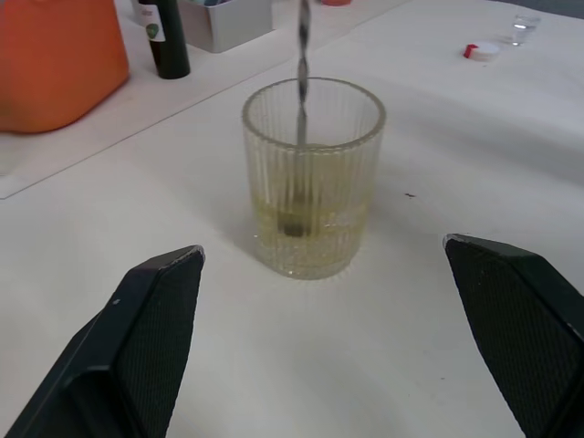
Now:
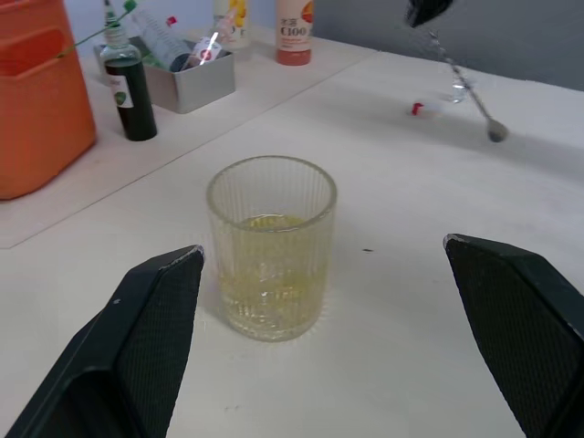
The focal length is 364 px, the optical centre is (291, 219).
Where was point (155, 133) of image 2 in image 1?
[188, 72]
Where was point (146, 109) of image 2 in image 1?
[179, 44]
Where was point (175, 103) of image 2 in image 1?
[209, 41]
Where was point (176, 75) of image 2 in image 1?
[210, 9]
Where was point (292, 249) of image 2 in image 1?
[332, 174]
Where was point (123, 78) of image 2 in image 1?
[155, 8]
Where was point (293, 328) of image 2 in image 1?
[327, 267]
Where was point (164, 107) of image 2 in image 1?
[198, 46]
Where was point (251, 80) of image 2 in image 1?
[289, 20]
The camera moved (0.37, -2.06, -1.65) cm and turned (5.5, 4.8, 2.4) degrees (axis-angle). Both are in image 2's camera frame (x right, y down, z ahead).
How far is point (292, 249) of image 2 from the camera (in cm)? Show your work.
Same point in image 1: (332, 174)
Lens distortion: small
Without the rotation = (332, 174) rotated by (-5.5, -4.8, -2.4) degrees = (300, 208)
Disparity in y = 208 − 249 = -41 px
Pixels from centre = 208 − 219 = -11 px
Depth = (focal length × move down − pixels from centre × move ahead) ÷ disparity = (364 × (-2.06) − (-11) × (-1.65)) ÷ (-41) = (-749.84 − 18.15) ÷ (-41) = -767.99 ÷ (-41) = 18.7 cm
